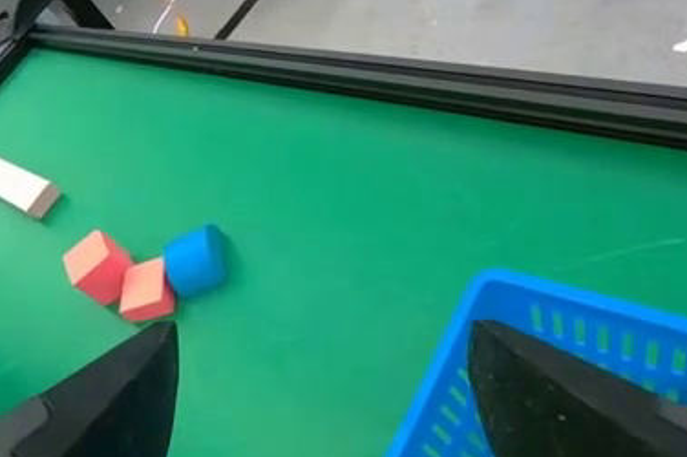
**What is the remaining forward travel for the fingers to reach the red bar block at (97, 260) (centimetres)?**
22.9 cm or so.

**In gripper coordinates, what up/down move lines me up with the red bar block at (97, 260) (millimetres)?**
Move 77 mm down.

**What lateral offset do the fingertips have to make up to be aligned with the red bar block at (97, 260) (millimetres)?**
That's 110 mm left.

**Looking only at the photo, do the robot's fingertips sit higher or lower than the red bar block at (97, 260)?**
In the photo, the robot's fingertips appear lower than the red bar block at (97, 260).

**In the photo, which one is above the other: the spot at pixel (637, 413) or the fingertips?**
In the photo, the fingertips are above the spot at pixel (637, 413).

